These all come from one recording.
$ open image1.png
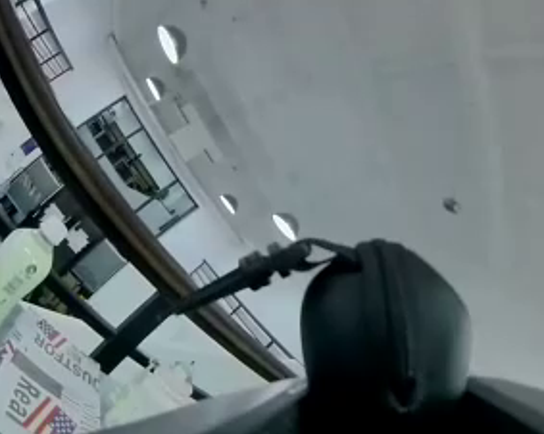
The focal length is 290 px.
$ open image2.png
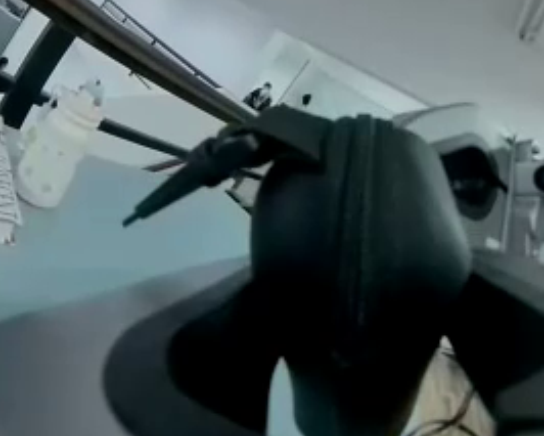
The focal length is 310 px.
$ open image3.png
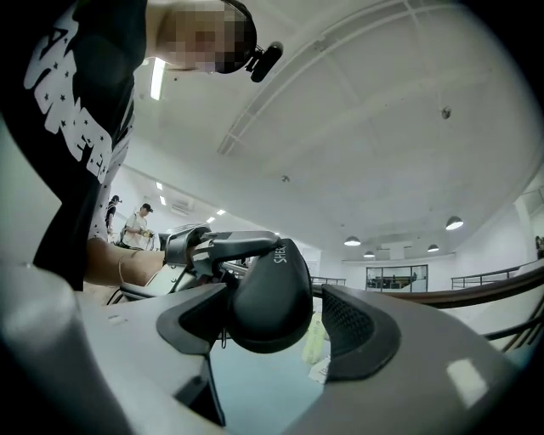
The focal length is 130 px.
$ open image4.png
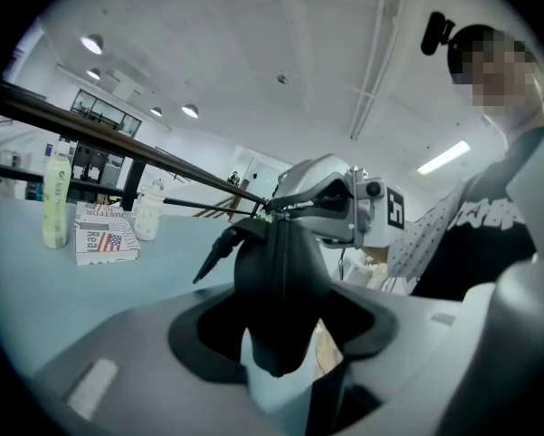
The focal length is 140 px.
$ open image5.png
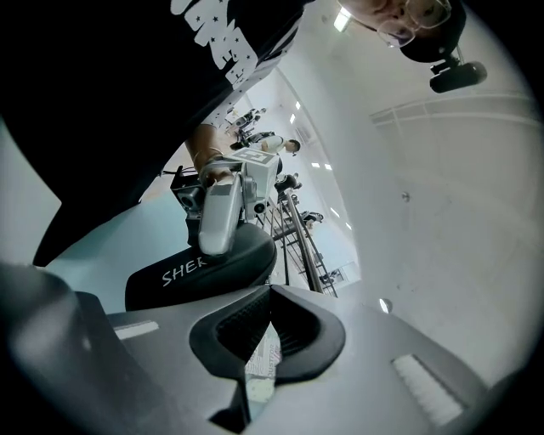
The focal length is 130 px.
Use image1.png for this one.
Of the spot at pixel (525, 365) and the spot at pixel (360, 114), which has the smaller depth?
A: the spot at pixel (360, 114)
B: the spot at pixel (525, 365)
B
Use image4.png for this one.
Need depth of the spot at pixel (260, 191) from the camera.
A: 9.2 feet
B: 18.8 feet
B
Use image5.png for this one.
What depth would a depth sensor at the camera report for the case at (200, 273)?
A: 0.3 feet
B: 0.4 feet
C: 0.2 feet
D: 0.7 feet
A
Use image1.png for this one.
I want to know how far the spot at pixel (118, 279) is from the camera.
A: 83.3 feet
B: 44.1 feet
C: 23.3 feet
C
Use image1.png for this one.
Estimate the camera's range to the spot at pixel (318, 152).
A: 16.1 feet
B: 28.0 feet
A
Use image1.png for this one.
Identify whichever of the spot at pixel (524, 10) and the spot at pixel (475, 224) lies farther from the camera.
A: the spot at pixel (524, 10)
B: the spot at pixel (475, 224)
B
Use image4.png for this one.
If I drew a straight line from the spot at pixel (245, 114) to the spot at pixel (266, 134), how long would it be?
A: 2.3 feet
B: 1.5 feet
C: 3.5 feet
C
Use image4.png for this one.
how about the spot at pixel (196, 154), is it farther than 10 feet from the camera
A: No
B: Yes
B
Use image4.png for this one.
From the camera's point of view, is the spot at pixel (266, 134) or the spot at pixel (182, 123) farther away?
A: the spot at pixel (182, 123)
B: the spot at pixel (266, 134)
A
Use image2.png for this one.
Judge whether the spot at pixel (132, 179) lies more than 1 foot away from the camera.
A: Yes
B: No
A
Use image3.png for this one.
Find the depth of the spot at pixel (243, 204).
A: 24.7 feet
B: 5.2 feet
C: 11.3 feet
C
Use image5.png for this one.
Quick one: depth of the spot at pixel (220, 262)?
0.3 feet
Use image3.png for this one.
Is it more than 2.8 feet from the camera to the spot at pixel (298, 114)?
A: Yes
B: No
A
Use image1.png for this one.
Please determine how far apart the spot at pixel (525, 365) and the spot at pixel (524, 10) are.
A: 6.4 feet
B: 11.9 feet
B
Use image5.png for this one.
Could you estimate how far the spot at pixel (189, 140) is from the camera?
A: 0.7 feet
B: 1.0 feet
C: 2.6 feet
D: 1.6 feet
A
